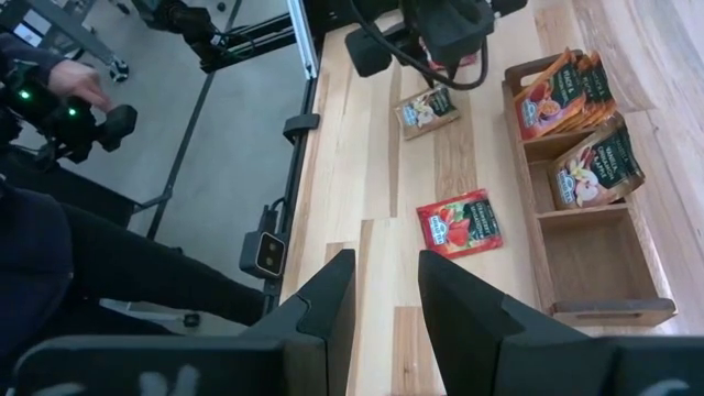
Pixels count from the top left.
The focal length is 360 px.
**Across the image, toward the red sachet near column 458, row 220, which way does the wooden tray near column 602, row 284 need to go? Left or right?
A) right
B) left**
B

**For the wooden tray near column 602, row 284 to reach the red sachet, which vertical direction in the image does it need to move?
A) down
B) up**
B

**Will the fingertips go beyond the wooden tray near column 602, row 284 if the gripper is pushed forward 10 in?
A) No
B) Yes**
B

